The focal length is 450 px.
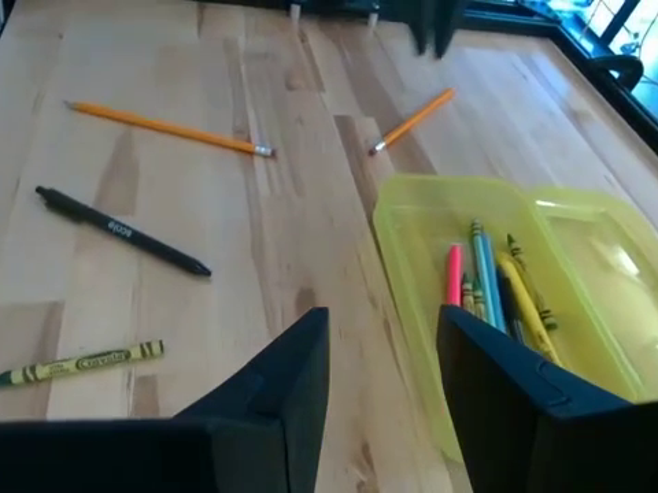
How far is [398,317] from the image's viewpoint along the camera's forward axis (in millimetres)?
324

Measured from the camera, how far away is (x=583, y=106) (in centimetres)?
58.1

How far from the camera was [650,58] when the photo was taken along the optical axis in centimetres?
298.8

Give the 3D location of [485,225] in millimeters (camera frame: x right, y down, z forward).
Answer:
(142, -19, 397)

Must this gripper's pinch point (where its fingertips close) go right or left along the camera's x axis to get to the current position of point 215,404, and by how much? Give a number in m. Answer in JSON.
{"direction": "left", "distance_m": 0.029}

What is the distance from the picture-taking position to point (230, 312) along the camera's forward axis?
11.90 inches

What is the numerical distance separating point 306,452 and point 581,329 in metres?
0.335

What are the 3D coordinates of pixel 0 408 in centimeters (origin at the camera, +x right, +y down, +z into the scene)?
(-17.7, 8.8, 24.1)

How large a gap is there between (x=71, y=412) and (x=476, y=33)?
0.682 meters

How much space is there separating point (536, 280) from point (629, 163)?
27.4cm

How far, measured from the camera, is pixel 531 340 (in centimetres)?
33.5

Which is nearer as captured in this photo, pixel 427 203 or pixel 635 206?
pixel 427 203

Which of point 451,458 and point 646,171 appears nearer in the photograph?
point 451,458

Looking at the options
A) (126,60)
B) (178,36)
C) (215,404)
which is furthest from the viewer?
(178,36)

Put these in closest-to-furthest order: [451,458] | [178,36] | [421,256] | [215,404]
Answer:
[215,404]
[451,458]
[421,256]
[178,36]

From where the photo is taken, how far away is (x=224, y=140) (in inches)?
15.74

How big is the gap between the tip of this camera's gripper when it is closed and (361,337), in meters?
0.205

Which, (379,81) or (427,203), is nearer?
(427,203)

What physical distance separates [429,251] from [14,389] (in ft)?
0.969

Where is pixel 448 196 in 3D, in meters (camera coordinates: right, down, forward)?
(0.106, -0.044, 0.388)

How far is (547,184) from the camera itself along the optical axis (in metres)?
0.460

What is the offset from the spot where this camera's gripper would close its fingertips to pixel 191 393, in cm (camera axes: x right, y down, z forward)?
(-9.5, 6.8, 15.6)

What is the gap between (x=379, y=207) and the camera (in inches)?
14.23

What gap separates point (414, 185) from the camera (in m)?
0.381

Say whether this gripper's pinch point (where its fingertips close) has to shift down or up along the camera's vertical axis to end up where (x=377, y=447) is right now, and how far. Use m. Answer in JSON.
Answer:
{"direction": "down", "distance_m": 0.102}

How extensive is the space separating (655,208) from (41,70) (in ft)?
2.096

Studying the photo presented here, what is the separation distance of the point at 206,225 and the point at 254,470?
31.2cm
